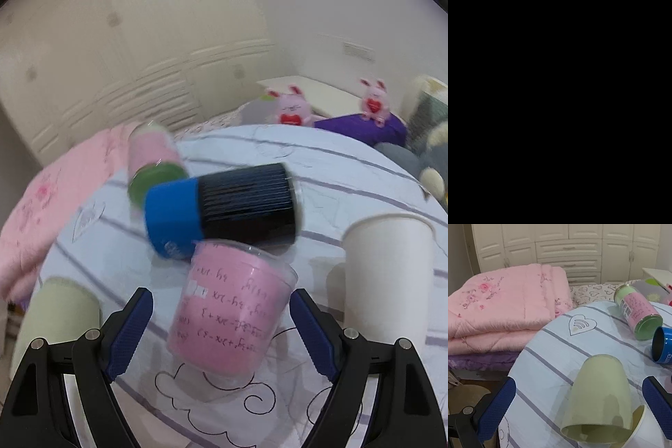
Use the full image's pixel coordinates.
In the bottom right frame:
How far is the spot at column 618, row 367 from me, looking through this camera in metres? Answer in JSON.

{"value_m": 0.178}

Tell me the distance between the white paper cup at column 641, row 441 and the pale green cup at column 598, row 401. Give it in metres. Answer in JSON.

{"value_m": 0.058}

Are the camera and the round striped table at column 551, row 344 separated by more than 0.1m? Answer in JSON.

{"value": true}

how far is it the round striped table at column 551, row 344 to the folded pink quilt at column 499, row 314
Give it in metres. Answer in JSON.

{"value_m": 0.504}

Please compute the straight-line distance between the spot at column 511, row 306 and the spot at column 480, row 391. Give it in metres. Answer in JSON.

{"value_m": 0.440}

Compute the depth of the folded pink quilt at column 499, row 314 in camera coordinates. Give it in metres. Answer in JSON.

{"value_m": 0.698}

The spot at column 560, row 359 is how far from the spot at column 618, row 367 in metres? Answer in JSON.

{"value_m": 0.111}

